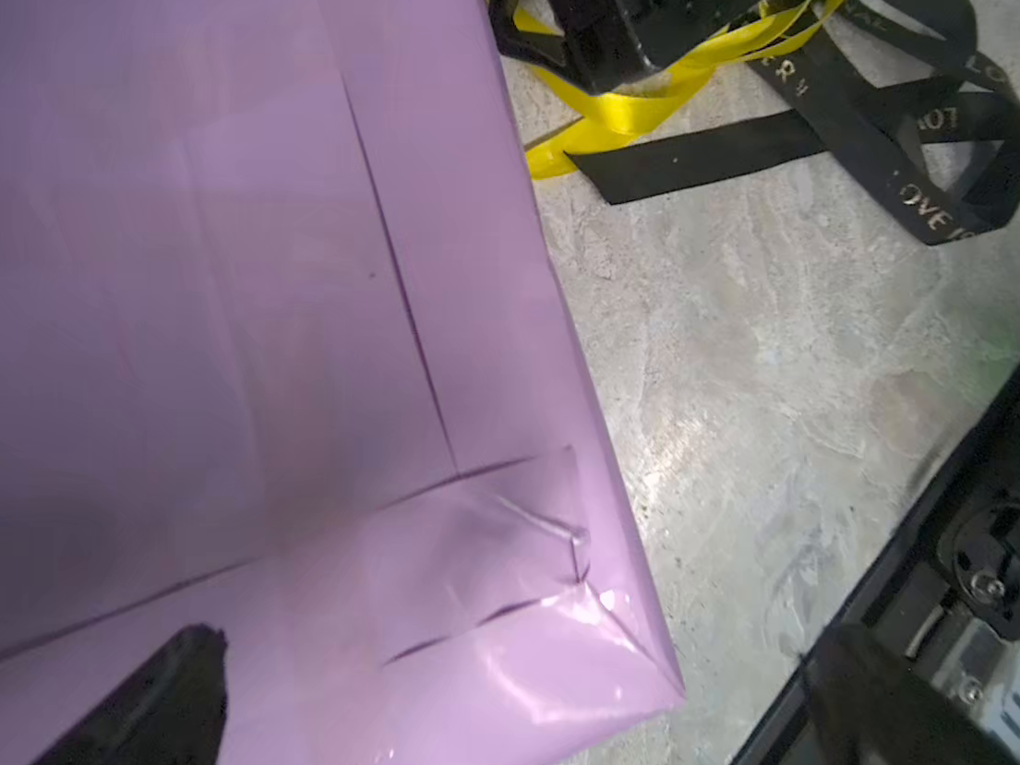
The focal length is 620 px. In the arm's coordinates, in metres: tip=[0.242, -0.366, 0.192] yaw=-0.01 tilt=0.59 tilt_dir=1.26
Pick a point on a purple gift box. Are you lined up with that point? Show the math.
Purple gift box: pixel (158, 342)
Where the gripper would land: (478, 551)
Gap right in the picture ≈ -0.069 m
Gap up in the picture ≈ 0.044 m
Picture right, in the arm's axes = (cos(yaw), sin(yaw)) = (cos(-0.01), sin(-0.01)) = (1.000, -0.010)
Picture up, in the arm's axes = (-sin(yaw), cos(yaw)) = (0.010, 1.000)
Move = gap right × picture right + gap up × picture up = -0.069 × (1.000, -0.010) + 0.044 × (0.010, 1.000) = (-0.069, 0.045) m
Goal = tip + move = (0.242, -0.366) + (-0.069, 0.045) = (0.173, -0.321) m
Distance to move = √((-0.069)² + 0.045²) = 0.082 m
Lined up (within 0.02 m)? 0.082 ≥ 0.02, so no
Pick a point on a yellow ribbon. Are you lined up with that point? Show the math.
Yellow ribbon: pixel (619, 119)
Where the gripper would land: (478, 551)
Gap right in the picture ≈ 0.082 m
Gap up in the picture ≈ 0.145 m
Picture right, in the arm's axes = (cos(yaw), sin(yaw)) = (cos(-0.01), sin(-0.01)) = (1.000, -0.010)
Picture up, in the arm's axes = (-sin(yaw), cos(yaw)) = (0.010, 1.000)
Move = gap right × picture right + gap up × picture up = 0.082 × (1.000, -0.010) + 0.145 × (0.010, 1.000) = (0.083, 0.144) m
Goal = tip + move = (0.242, -0.366) + (0.083, 0.144) = (0.325, -0.222) m
Distance to move = √(0.083² + 0.144²) = 0.166 m
Lined up (within 0.02 m)? 0.166 ≥ 0.02, so no
